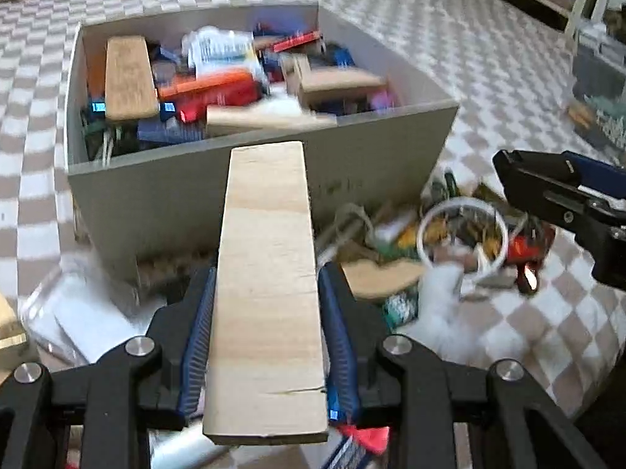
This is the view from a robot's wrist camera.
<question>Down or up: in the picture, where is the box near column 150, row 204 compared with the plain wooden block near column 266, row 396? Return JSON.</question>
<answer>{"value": "up"}</answer>
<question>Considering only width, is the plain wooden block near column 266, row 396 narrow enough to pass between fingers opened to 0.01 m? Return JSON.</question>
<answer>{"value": false}</answer>
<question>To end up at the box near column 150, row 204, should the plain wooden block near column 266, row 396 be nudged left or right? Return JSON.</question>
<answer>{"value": "left"}</answer>
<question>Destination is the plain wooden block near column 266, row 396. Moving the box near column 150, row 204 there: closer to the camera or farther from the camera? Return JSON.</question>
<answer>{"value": "closer"}</answer>
